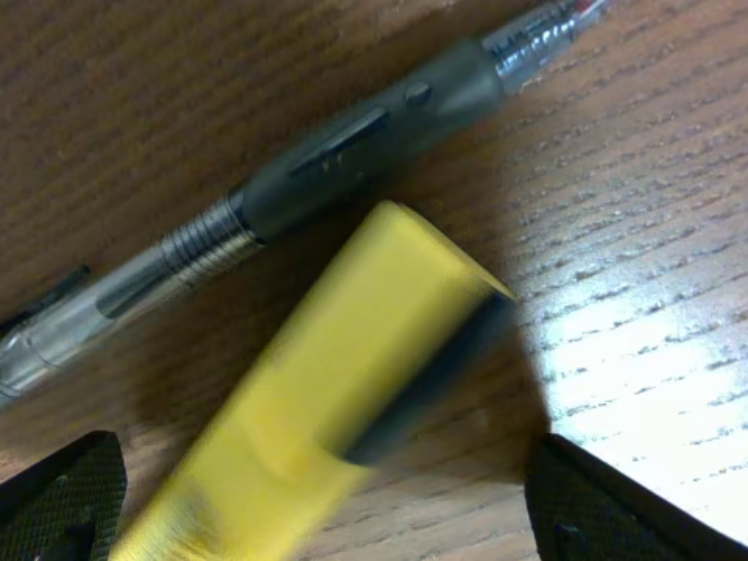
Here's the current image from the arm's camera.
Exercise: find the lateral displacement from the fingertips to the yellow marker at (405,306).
0.5in right
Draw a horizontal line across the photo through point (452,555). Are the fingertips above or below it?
above
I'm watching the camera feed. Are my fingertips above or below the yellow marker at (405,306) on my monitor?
below
